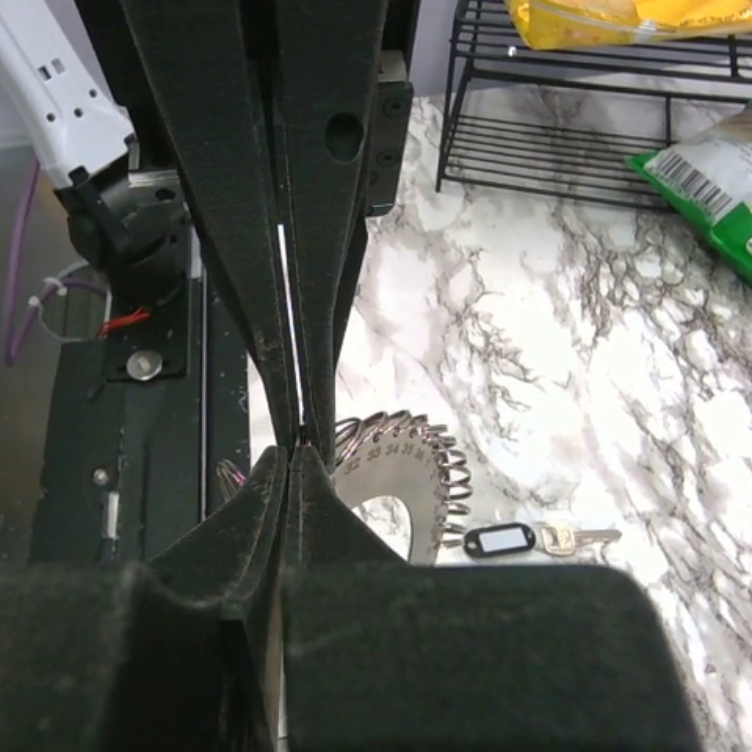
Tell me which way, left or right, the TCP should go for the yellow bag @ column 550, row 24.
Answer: right
